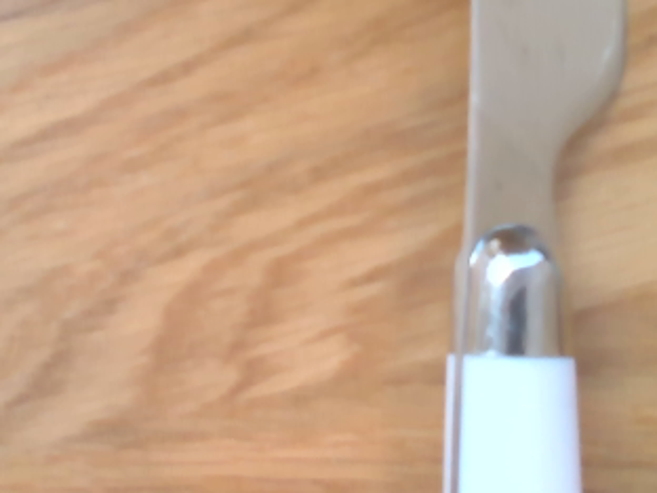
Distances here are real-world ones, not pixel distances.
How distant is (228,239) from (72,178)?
22 mm

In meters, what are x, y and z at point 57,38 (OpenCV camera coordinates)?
(-0.035, -0.027, 0.161)

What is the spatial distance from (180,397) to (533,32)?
65mm

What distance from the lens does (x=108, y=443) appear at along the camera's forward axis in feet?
0.53

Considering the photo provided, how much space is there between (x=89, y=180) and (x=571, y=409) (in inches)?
2.60

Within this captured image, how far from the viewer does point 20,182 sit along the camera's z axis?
16.1 centimetres

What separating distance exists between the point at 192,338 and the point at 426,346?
0.03m

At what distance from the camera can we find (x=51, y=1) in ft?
0.53

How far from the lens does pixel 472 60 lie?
16.6 cm

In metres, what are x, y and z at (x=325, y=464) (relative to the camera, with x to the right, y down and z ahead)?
(-0.001, 0.028, 0.166)

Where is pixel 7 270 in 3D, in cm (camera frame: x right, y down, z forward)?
(-4.1, 0.3, 16.1)

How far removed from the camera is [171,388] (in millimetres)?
163

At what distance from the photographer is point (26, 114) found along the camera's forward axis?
16.1 centimetres

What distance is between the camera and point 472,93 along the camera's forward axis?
0.17m

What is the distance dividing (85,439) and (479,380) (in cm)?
5.0

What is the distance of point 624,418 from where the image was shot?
168mm

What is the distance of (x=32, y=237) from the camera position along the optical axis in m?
0.16

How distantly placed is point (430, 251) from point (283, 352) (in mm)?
23
